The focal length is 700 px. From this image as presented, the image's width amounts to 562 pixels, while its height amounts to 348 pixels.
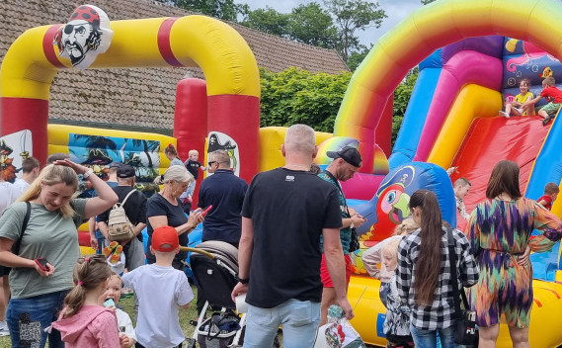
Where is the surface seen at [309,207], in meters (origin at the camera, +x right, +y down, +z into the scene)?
(0.15, 0.17, 3.53)

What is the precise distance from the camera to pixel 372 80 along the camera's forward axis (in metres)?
7.62

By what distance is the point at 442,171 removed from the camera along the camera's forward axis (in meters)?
5.47

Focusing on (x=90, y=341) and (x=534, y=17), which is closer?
(x=90, y=341)

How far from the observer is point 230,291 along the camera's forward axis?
520cm

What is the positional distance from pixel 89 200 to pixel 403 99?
434 inches

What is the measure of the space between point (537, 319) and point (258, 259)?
2.47 meters

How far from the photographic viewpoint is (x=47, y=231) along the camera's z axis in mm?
3662

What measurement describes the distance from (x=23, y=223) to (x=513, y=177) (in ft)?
8.82

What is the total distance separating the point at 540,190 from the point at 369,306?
9.03 feet

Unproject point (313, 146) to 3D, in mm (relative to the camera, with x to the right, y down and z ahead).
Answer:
(176, -144, 3737)

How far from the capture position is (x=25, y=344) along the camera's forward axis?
360 centimetres

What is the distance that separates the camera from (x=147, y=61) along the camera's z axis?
30.2 ft

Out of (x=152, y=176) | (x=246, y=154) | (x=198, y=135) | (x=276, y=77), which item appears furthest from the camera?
(x=276, y=77)

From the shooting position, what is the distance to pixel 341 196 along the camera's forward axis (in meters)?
4.19

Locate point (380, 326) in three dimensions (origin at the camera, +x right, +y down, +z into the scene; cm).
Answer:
(78, 119, 540)

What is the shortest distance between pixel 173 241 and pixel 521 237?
2020 millimetres

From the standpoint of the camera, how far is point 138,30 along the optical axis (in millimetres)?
9024

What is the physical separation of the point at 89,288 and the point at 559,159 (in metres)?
5.65

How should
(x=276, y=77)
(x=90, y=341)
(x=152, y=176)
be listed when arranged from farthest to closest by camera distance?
(x=276, y=77)
(x=152, y=176)
(x=90, y=341)

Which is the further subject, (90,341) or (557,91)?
(557,91)

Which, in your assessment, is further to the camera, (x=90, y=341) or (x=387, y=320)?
(x=387, y=320)

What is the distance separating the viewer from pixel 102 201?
13.0 ft
